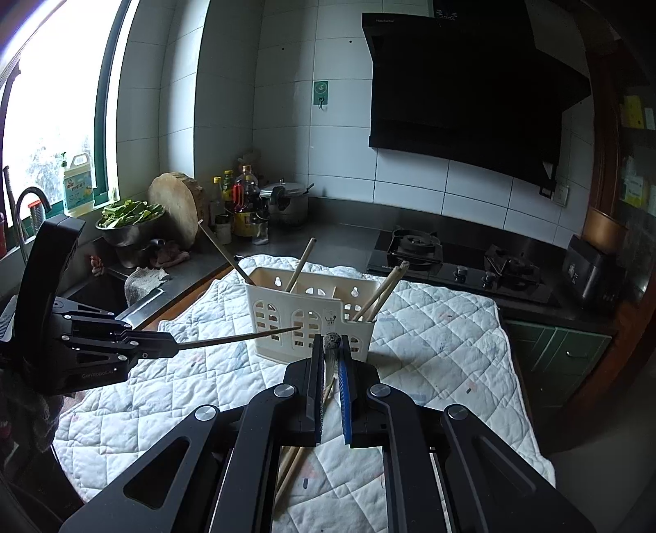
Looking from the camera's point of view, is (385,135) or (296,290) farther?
(385,135)

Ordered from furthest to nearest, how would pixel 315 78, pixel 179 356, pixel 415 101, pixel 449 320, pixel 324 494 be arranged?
pixel 315 78, pixel 415 101, pixel 449 320, pixel 179 356, pixel 324 494

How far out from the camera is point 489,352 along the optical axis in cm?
42.6

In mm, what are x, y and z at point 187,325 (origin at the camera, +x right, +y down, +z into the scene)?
(-290, 97, 464)

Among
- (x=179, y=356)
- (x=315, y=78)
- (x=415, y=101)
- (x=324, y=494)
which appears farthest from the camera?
(x=315, y=78)

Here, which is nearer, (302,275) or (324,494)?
(324,494)

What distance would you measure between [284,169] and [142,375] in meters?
1.142

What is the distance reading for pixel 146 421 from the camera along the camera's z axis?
0.852 ft

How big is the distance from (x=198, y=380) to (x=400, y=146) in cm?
106.8

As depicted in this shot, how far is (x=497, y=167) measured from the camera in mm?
824

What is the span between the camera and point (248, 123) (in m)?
1.088

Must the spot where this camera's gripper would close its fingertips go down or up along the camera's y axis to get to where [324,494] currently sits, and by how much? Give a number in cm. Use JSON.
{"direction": "down", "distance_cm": 21.4}

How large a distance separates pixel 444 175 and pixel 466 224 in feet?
0.815

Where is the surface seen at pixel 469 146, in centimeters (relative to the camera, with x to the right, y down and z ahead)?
(59.4, -55.4, 82.5)

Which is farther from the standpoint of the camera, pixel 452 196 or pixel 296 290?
pixel 452 196

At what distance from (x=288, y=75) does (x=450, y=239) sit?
1144 millimetres

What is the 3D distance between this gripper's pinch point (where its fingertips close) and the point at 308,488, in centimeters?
22.9

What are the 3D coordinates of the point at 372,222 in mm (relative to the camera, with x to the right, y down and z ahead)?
(218, -271, 1162)

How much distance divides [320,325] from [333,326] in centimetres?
1.7

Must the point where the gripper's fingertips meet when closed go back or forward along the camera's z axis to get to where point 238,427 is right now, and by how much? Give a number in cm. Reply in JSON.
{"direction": "back", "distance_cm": 6.1}

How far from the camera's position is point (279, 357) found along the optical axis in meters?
0.406

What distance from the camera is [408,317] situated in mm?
536

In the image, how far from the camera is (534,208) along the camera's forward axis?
2.868 feet

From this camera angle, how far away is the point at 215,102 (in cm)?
81.9

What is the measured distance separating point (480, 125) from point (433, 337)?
0.903 metres

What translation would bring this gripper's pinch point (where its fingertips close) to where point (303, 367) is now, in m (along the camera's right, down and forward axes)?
(-0.010, -0.002, -0.034)

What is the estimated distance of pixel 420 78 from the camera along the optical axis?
73.5 centimetres
